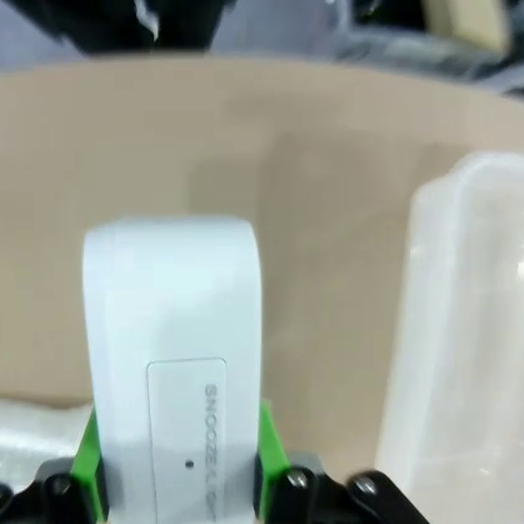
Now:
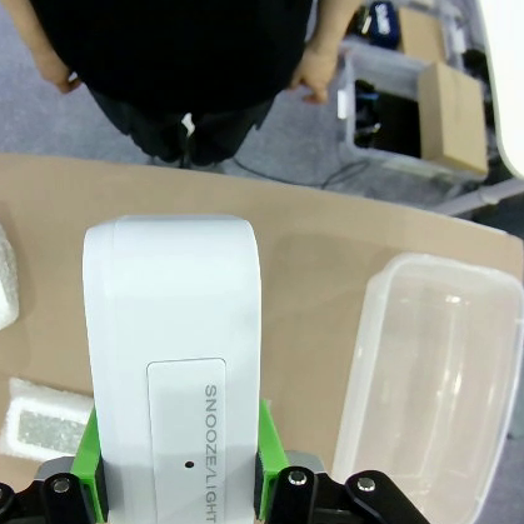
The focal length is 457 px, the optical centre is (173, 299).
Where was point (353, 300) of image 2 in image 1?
[393, 225]
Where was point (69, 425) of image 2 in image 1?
[5, 453]
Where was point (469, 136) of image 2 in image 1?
[483, 14]
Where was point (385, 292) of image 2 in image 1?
[454, 216]
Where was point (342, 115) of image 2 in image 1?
[330, 0]
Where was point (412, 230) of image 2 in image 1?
[464, 117]
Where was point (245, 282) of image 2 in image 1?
moved
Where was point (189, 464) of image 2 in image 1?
moved
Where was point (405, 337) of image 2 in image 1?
[468, 271]
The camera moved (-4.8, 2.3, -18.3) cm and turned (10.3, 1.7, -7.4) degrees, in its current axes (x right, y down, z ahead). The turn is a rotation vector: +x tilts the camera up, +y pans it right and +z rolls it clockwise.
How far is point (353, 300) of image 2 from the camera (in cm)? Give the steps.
In image 1: (393, 225)
Lens distortion: too large to triangulate
Estimated depth ≈ 53.7 cm
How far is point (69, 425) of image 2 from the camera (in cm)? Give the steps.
In image 1: (5, 453)
Lens distortion: too large to triangulate
Estimated depth ≈ 49.8 cm
